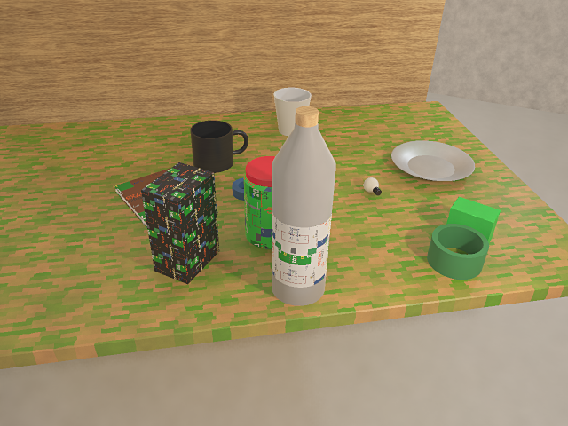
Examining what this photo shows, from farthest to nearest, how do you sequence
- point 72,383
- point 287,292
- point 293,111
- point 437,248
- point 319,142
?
point 72,383
point 293,111
point 437,248
point 287,292
point 319,142

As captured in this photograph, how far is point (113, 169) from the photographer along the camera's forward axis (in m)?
1.13

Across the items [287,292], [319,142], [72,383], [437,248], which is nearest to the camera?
[319,142]

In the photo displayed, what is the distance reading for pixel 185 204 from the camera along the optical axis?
0.77m

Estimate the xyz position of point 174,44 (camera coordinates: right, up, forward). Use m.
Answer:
(-0.290, 0.444, 1.352)

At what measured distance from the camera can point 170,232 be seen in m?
0.79

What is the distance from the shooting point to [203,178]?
79.8cm

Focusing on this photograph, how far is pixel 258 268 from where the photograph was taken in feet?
2.88

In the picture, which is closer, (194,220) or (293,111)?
(194,220)

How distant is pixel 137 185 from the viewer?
3.470ft

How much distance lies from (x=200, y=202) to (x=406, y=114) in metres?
0.81

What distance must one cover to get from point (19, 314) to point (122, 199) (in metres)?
0.33

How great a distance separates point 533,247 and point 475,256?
0.18 metres

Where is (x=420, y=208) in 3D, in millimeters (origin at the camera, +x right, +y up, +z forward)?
(276, 10, 1036)

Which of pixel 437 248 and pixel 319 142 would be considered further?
pixel 437 248

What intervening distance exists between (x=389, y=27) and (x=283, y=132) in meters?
0.46

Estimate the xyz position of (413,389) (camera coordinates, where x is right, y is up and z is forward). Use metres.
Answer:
(0.373, -0.509, 1.479)

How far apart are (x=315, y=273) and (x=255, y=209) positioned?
0.17 m

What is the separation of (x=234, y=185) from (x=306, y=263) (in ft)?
1.15

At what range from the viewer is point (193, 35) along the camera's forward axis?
134.8 cm

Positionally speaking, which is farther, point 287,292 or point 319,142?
point 287,292

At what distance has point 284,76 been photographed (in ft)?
4.78

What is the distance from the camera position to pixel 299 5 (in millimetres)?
1352
